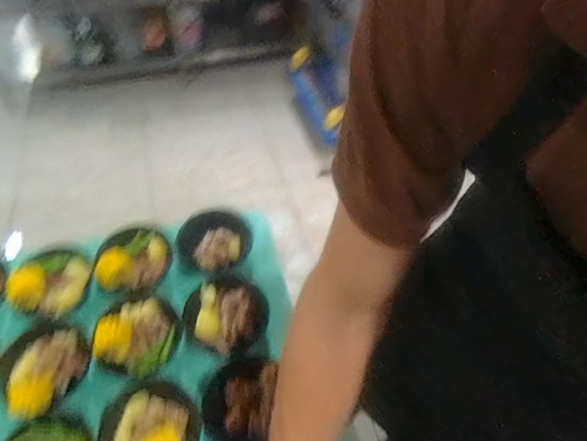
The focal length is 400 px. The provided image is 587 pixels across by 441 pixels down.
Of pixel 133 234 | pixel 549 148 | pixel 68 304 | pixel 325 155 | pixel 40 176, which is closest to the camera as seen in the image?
pixel 549 148

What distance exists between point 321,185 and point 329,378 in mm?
1487

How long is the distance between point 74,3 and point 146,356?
5.960ft

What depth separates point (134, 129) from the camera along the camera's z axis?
1958 millimetres

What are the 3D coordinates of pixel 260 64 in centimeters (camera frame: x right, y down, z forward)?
(-19.6, -89.9, 231.1)

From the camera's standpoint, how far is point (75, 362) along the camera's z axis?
0.602 meters

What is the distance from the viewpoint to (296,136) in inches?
80.60

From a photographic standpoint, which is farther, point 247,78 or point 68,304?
point 247,78

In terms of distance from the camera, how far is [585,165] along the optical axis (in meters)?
0.193

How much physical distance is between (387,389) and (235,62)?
2211 millimetres

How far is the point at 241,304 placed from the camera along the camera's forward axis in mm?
671

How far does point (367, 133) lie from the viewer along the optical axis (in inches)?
10.04

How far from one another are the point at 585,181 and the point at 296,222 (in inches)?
57.53

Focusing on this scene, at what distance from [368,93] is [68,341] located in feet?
2.061

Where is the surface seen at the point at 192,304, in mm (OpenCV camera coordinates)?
(-170, 140, 658)

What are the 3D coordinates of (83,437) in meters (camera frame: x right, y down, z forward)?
(-0.287, 0.297, 0.526)

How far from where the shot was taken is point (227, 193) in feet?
6.361

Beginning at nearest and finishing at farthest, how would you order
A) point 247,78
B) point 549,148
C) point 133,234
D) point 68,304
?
1. point 549,148
2. point 68,304
3. point 133,234
4. point 247,78

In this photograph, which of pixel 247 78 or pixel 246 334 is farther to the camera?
pixel 247 78

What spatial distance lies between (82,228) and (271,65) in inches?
53.17

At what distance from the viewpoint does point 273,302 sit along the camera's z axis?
2.232ft

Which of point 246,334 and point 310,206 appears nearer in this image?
point 246,334

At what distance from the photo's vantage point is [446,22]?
19.6 centimetres
